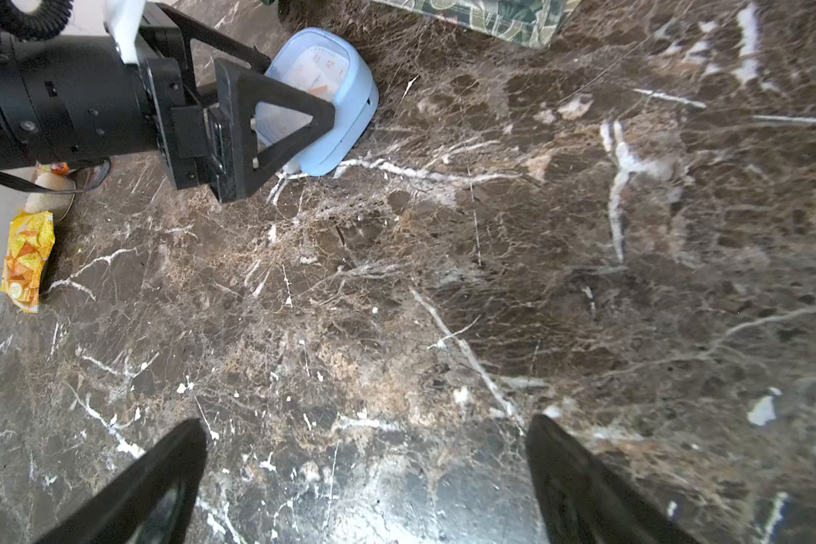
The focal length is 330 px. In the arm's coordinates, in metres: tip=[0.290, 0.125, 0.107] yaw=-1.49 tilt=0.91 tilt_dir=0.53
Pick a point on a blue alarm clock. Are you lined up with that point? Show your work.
Blue alarm clock: pixel (319, 63)
Going straight down, the gripper lands at: (455, 404)
Gap right in the picture ≈ -0.075 m
Gap up in the picture ≈ 0.221 m
Picture right, in the arm's axes = (cos(yaw), sin(yaw)) = (cos(-1.49), sin(-1.49)) = (0.081, -0.997)
Picture up, in the arm's axes = (-sin(yaw), cos(yaw)) = (0.997, 0.081)
Move = gap right * picture right + gap up * picture up = -0.075 * (0.081, -0.997) + 0.221 * (0.997, 0.081) = (0.214, 0.093) m
New position = tip + move = (0.290, 0.125) + (0.214, 0.093) = (0.504, 0.218) m
Length of the move = sqrt(0.214^2 + 0.093^2) = 0.233 m
Lined up (within 0.02 m)? 0.233 >= 0.02, so no
